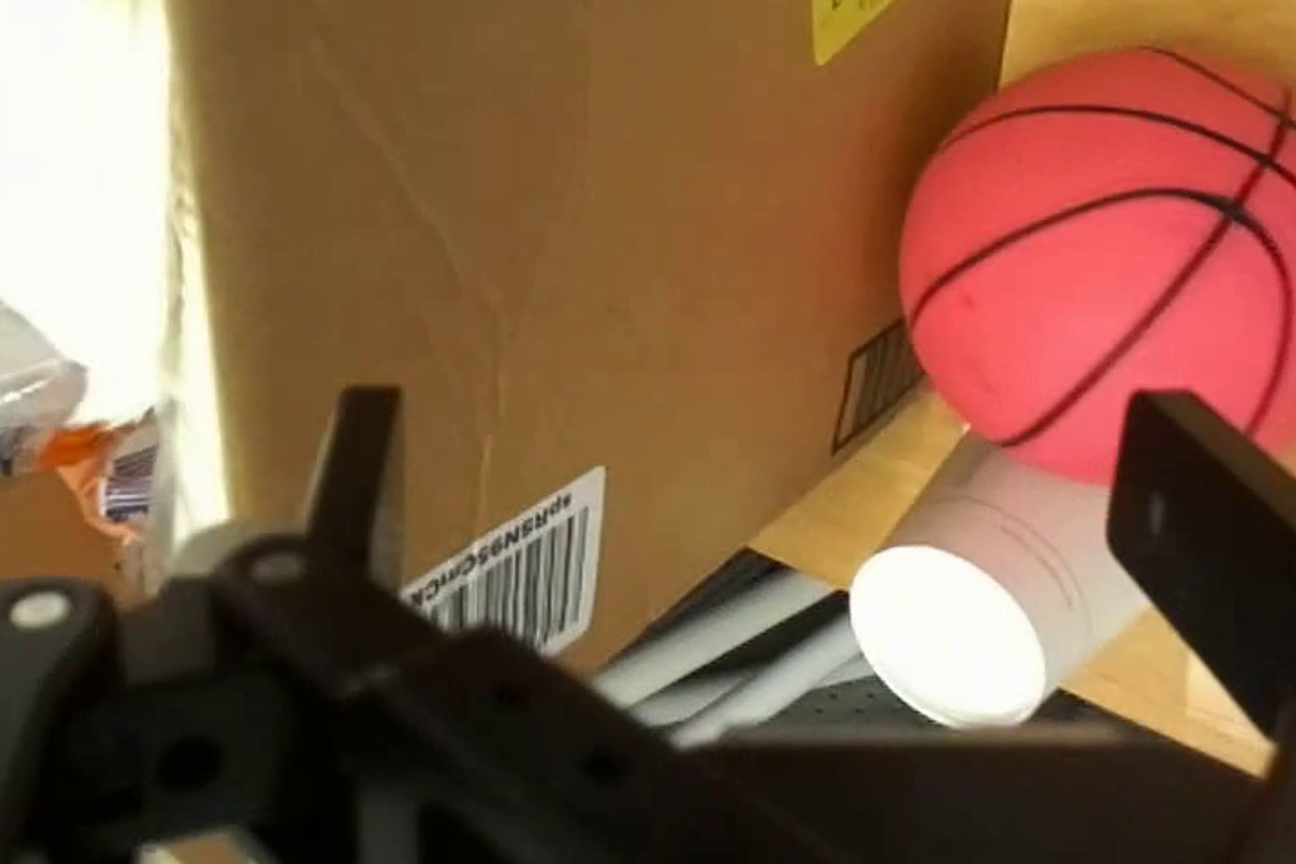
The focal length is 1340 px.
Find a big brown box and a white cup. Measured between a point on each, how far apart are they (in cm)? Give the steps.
Big brown box: pixel (506, 42), depth ≈ 25.7 cm
White cup: pixel (1007, 588), depth ≈ 36.7 cm
Gap across the image ≈ 19.1 cm
Depth gap = 36.7 - 25.7 = 11.0 cm
Total distance = √(gap across the image² + depth gap²) = √(19.1² + 11.0²) = 22.0 cm
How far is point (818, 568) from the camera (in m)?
0.559
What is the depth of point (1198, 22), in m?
0.388
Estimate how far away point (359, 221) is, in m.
0.243
